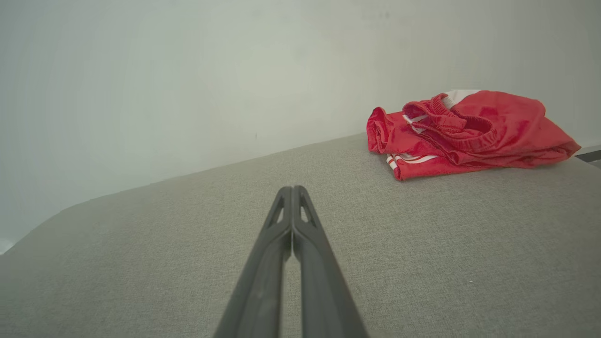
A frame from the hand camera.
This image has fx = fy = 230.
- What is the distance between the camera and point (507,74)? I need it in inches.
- 21.9 in
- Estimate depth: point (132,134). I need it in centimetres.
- 64.4 cm
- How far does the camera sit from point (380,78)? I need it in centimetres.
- 56.9 cm
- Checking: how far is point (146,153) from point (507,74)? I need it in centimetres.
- 101.2 cm
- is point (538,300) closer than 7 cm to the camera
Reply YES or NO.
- NO
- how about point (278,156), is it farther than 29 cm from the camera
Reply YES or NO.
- YES
